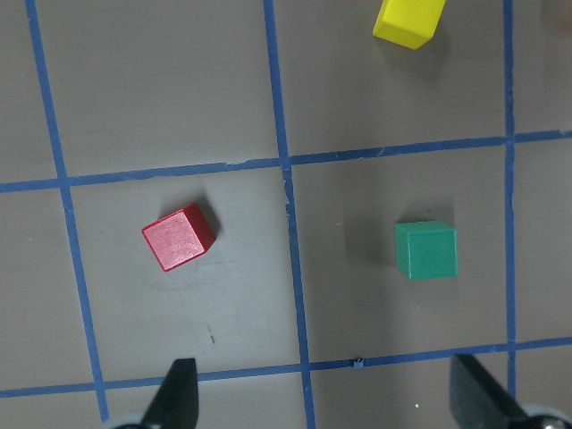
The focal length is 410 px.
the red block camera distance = 39.7 cm
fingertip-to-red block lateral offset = left by 11.7 cm
